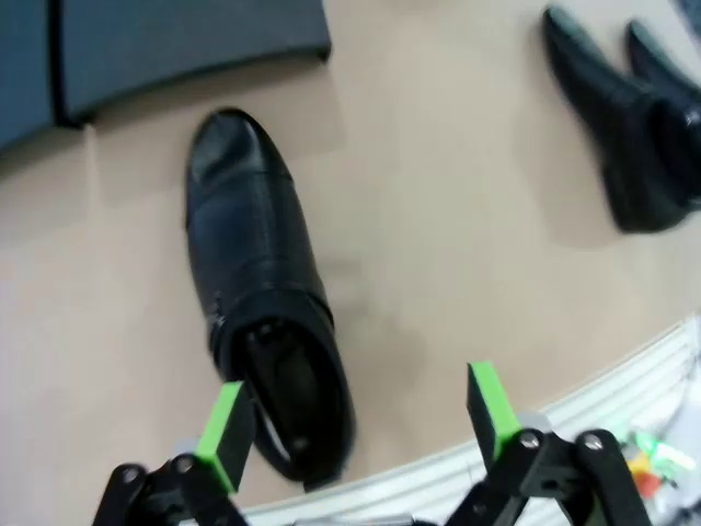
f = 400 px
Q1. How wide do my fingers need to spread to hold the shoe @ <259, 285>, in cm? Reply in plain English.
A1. To fit around the shoe @ <259, 285>, the fingers should spread 7.6 cm.

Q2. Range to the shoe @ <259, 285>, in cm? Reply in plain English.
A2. Seen from the camera, the shoe @ <259, 285> lies at a depth of 22.1 cm.

